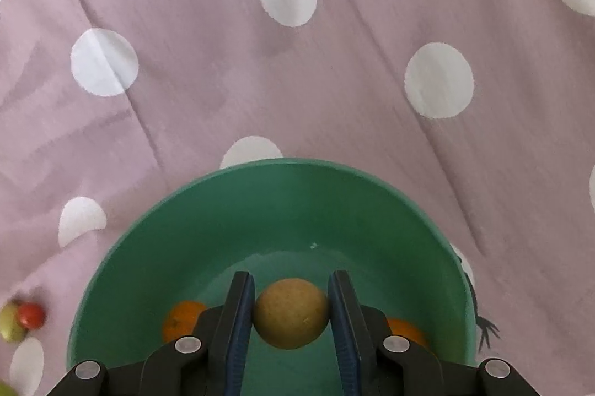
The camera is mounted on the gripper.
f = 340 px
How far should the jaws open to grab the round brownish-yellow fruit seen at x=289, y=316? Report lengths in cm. 2.5
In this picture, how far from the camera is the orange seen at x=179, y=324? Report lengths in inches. 7.5
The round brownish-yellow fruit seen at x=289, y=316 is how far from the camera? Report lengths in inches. 4.1
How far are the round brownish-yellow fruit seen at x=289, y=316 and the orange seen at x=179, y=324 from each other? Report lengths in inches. 4.7
